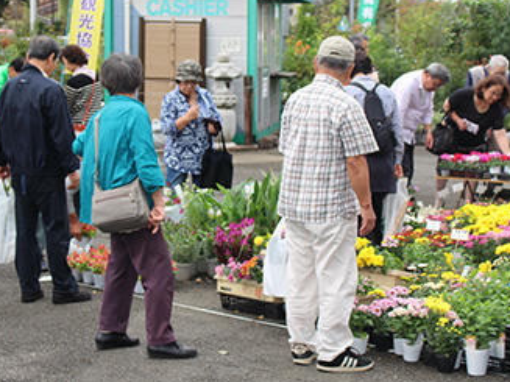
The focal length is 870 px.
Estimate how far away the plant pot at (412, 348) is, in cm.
528.1
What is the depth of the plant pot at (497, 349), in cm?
512.1
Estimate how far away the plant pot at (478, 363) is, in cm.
506.6
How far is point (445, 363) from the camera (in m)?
5.117
